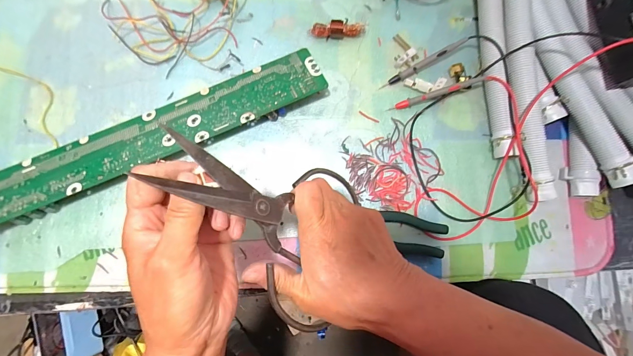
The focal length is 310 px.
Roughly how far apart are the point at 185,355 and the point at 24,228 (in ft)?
1.325

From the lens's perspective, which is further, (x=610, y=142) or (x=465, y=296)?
(x=610, y=142)

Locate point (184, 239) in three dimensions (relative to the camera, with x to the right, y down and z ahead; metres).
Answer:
(-0.080, 0.037, 0.185)

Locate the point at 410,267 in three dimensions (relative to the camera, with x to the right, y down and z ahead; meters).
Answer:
(0.075, 0.072, 0.246)

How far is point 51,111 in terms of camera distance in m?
0.449

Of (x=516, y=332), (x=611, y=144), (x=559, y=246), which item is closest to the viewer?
(x=516, y=332)

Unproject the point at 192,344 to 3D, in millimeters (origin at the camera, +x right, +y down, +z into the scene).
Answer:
(-76, 103, 189)

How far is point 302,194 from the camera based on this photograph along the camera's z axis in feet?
0.801

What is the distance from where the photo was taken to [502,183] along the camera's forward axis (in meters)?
0.439

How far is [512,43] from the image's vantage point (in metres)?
0.419

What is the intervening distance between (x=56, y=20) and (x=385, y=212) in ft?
1.868

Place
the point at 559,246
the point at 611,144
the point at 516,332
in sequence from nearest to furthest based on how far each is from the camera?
the point at 516,332
the point at 611,144
the point at 559,246

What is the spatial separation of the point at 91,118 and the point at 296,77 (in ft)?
1.000

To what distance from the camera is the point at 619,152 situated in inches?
15.41

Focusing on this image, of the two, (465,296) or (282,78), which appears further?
(282,78)

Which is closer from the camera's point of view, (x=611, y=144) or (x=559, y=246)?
(x=611, y=144)

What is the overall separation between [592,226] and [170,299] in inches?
21.56

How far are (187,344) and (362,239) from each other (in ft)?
0.453

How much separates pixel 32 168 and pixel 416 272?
0.516 metres

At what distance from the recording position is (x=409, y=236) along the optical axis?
1.404 feet

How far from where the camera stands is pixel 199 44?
1.514ft

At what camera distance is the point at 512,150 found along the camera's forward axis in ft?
1.382

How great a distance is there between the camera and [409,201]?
0.439m
